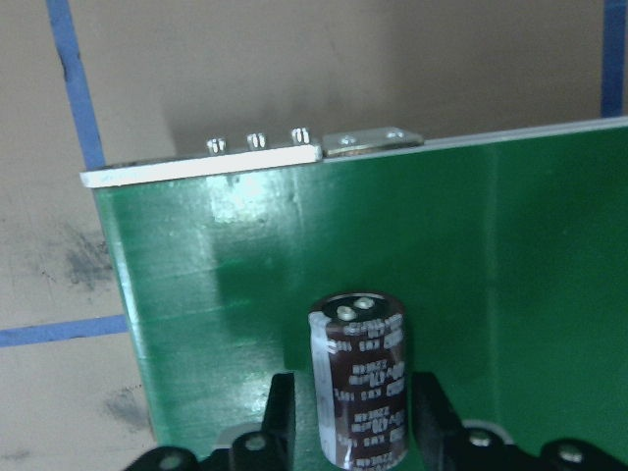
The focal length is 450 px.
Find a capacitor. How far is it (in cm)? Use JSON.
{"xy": [358, 348], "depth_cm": 13.2}
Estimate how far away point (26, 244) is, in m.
0.231
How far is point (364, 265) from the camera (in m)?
0.159
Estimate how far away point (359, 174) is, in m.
0.150
